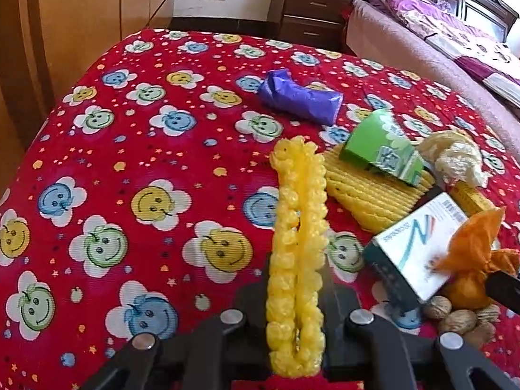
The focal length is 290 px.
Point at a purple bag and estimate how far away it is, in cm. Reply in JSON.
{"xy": [279, 91], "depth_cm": 24.9}
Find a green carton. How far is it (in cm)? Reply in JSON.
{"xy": [378, 144], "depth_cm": 20.7}
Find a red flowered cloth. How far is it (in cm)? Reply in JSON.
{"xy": [134, 218], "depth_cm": 15.6}
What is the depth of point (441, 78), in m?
0.957
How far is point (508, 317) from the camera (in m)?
0.165
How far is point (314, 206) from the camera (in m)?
0.093
